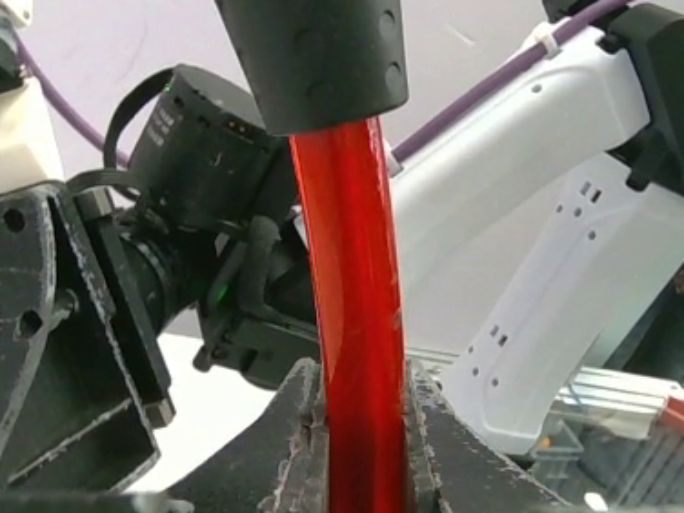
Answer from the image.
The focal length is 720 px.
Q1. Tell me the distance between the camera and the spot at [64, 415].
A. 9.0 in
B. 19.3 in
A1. A.

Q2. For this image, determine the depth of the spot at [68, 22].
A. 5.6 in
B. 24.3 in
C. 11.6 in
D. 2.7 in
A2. B.

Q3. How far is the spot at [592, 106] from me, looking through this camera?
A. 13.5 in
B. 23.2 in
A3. A.

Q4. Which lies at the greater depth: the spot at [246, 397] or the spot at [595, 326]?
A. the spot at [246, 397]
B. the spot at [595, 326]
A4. A.

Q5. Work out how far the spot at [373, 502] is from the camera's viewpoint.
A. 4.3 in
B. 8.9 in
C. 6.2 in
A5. A.

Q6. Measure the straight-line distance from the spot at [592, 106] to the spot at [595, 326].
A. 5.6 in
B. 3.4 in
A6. A.

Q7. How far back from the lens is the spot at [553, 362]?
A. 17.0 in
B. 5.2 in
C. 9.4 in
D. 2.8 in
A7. A.

